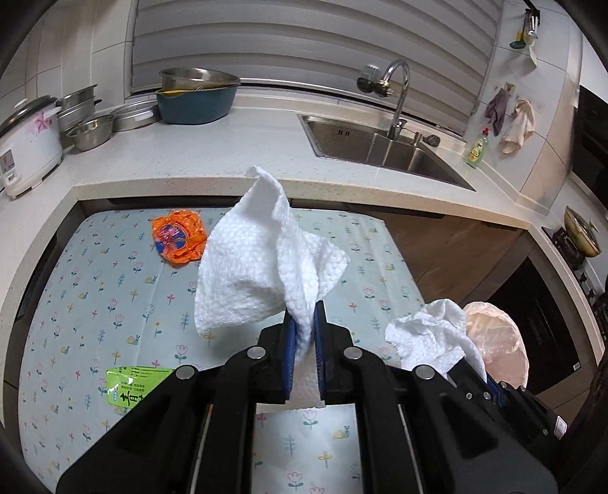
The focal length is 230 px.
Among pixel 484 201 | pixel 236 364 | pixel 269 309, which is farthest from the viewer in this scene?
pixel 484 201

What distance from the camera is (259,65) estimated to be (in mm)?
694

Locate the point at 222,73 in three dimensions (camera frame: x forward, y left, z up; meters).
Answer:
(0.616, 0.287, 0.606)

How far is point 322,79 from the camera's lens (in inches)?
30.34

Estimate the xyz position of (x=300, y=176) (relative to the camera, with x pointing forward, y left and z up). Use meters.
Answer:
(0.422, 0.009, 0.131)

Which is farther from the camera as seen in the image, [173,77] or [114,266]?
[173,77]

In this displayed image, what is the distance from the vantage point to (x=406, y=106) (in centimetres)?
88.3

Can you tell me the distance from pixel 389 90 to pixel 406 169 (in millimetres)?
434

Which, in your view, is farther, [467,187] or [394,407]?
[467,187]

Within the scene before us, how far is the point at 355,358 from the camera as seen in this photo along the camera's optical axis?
0.246 ft

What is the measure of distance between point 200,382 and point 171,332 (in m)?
0.227

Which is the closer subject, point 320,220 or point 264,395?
point 264,395

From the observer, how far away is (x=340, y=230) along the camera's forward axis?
0.436 m

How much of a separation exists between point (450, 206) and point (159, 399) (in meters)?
0.637

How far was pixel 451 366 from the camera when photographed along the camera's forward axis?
0.128 metres

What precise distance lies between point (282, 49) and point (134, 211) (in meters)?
0.776

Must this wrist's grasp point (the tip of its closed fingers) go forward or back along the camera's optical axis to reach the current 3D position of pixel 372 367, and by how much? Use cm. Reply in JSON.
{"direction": "back", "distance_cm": 6.1}

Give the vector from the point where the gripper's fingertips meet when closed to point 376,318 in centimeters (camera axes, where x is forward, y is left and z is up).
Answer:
(17.8, -10.0, -6.7)

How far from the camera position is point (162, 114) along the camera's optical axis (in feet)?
1.768

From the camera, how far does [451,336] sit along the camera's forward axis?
14.6 centimetres

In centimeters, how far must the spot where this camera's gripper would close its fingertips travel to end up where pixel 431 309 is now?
10.5

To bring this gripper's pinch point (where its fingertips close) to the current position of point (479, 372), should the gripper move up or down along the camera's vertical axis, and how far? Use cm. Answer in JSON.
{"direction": "down", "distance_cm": 6.0}

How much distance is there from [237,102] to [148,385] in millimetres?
904

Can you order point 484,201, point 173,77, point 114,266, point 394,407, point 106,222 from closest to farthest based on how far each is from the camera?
1. point 394,407
2. point 114,266
3. point 106,222
4. point 173,77
5. point 484,201

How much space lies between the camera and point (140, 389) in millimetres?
168

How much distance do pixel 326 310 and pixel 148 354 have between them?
9.52 inches

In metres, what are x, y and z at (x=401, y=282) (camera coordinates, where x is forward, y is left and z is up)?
(0.363, -0.161, -0.061)
